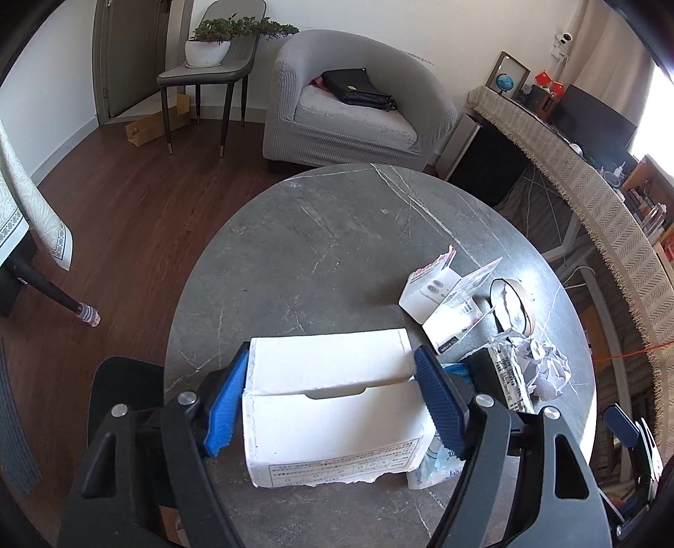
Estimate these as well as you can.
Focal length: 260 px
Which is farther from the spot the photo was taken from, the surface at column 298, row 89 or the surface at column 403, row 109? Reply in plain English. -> The surface at column 403, row 109 is the more distant one.
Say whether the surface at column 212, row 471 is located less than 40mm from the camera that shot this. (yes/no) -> no
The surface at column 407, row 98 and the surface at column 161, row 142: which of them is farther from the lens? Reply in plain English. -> Farther: the surface at column 161, row 142
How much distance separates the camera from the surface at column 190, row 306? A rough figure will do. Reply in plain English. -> About 146mm from the camera.
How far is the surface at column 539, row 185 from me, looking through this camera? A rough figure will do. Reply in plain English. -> Depth: 1129mm.
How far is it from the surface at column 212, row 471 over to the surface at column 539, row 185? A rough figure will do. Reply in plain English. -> The distance is about 1802mm.
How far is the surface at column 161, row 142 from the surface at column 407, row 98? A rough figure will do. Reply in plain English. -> Roughly 1308mm in a straight line.
